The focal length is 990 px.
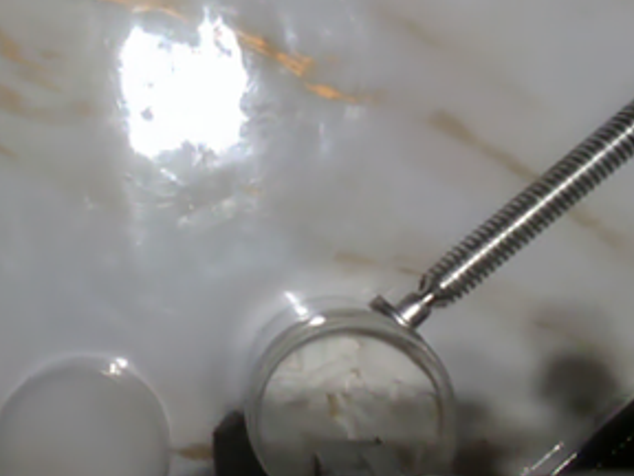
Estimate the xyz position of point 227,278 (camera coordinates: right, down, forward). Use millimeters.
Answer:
(-34, 15, 376)

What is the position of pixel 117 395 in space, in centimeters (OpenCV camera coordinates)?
(-7.5, 6.0, 37.2)

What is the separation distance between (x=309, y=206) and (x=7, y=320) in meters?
0.123

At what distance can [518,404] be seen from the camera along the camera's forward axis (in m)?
0.387

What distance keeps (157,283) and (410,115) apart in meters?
0.114

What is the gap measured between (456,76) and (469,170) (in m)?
0.036

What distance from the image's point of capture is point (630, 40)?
0.389 metres

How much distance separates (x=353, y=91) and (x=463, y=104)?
0.135 ft

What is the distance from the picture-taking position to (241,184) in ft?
1.234

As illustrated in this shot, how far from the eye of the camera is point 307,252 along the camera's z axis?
378 millimetres

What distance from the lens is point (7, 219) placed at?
0.368 meters

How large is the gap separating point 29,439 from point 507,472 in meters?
0.180

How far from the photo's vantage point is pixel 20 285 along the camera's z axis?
14.51 inches

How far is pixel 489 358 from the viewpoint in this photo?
0.386m

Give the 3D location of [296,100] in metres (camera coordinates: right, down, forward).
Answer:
(-0.008, -0.052, 0.378)

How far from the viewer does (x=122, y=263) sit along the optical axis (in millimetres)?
372

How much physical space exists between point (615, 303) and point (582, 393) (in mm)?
36

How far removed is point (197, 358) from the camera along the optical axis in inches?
14.76
